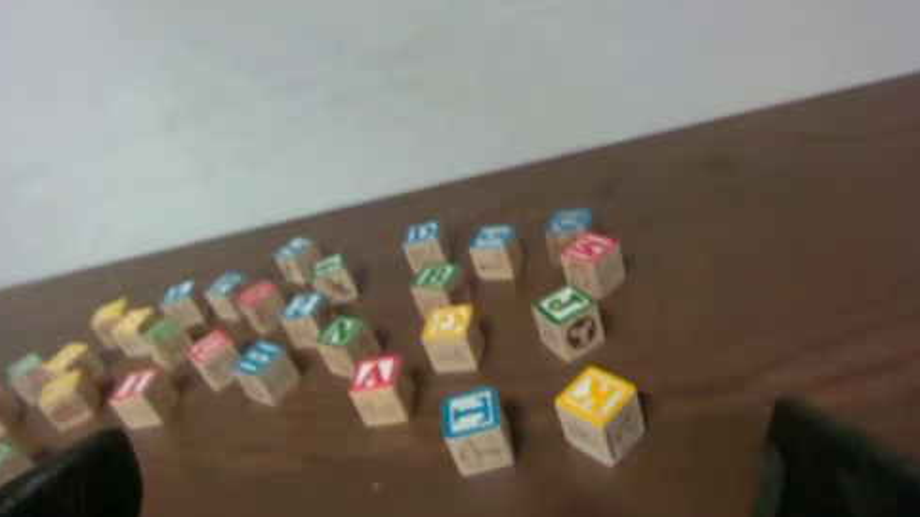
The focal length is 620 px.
Pulling the blue-faced cube at column 268, row 376 to centre it in the picture: is the trailing edge its left or right side?

Left.

After rotating the picture a whole turn, is the blue-faced cube at column 268, row 376 on the left or right of the block at column 598, row 405?

Left.

